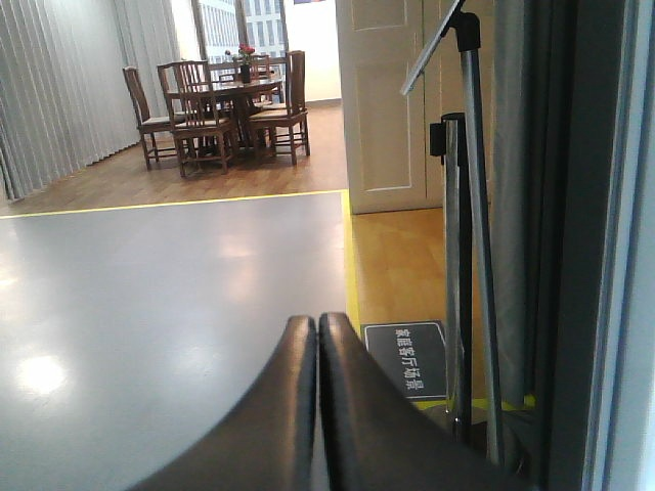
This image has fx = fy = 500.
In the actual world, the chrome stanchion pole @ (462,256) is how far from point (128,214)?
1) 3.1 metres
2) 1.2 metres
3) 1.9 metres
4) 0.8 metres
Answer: 1)
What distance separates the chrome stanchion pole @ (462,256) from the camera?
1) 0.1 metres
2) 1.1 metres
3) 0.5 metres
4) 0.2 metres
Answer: 2)
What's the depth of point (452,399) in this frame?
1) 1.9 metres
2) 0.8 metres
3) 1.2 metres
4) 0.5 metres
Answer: 3)
